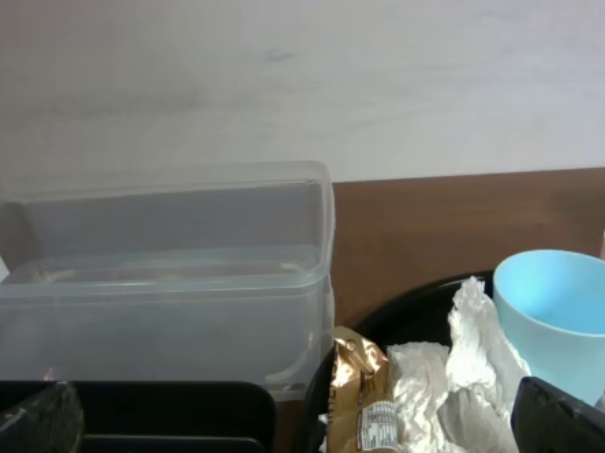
**If the black rectangular tray @ column 165, row 423 were pushed directly away from the centre of the photo, which way would it move in the image, left or right?**
left

**Which side edge of the image, left or right, would the black rectangular tray @ column 165, row 423 reach if pushed sideways along the longest route out?**
right

